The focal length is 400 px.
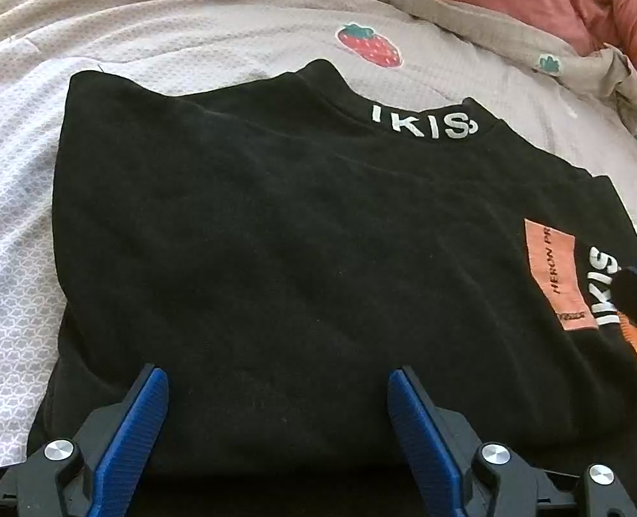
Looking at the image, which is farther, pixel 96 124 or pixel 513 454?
pixel 96 124

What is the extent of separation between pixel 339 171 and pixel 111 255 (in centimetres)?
10.7

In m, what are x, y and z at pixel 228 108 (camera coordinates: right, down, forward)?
(-0.046, -0.079, 0.194)

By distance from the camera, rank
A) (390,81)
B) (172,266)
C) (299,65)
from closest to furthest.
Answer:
(172,266)
(299,65)
(390,81)

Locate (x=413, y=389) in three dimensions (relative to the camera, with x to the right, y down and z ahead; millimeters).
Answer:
(27, 36, 105)

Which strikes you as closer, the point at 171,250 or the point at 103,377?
the point at 103,377

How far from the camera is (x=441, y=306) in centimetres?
15.0

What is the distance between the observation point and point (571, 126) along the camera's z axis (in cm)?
36.4

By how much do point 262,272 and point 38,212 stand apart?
0.103 m

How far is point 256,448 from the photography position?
0.103 meters

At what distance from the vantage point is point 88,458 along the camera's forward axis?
0.211 feet

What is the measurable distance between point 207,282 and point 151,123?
7.5 centimetres

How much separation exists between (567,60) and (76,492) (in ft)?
1.923

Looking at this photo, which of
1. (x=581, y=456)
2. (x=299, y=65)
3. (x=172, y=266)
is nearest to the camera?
(x=172, y=266)

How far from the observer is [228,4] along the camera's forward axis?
0.287 metres

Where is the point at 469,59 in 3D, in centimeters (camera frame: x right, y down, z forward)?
(16.2, -20.8, 35.8)

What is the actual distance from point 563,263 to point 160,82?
0.855ft

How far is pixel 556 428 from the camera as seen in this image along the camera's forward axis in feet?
0.462

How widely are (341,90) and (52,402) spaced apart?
0.724 ft

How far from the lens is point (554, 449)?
142 mm

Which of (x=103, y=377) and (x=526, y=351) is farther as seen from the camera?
(x=526, y=351)

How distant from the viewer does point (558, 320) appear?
0.167 metres

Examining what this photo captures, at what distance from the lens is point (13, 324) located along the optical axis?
11.0cm
